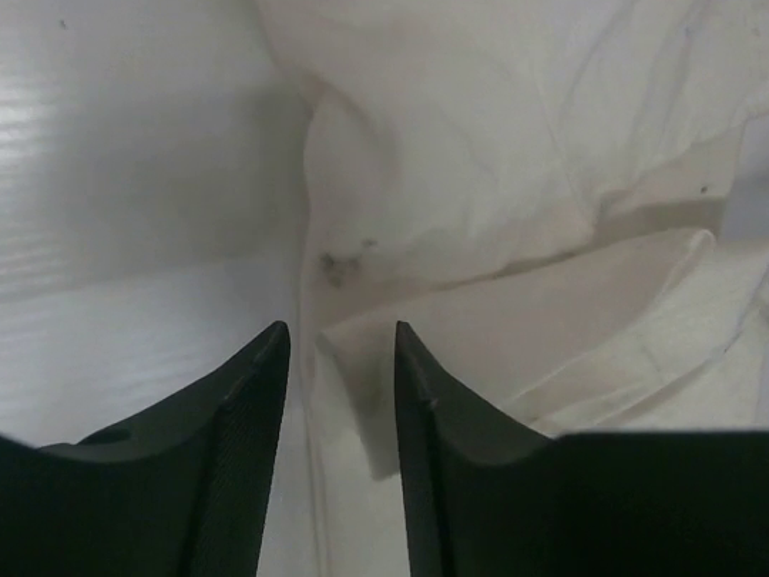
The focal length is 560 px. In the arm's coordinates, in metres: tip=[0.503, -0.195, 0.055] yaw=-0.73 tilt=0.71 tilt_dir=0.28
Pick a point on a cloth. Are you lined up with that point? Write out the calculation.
Cloth: at (533, 93)
Where the gripper would land if it went straight down: (298, 293)
Offset right in the picture ≈ 0.076 m
Offset up in the picture ≈ 0.061 m
Picture right, in the arm's axes = (cos(yaw), sin(yaw)) = (cos(-0.73), sin(-0.73)) = (0.745, -0.667)
Picture up, in the arm's axes = (-sin(yaw), cos(yaw)) = (0.667, 0.745)
Move = offset right × picture right + offset up × picture up = 0.076 × (0.745, -0.667) + 0.061 × (0.667, 0.745) = (0.097, -0.005) m
Goal = tip + move = (0.503, -0.195) + (0.097, -0.005) = (0.600, -0.200) m
Distance to move = √(0.097² + (-0.005)²) = 0.097 m
Lined up (within 0.02 m)? 0.097 ≥ 0.02, so no
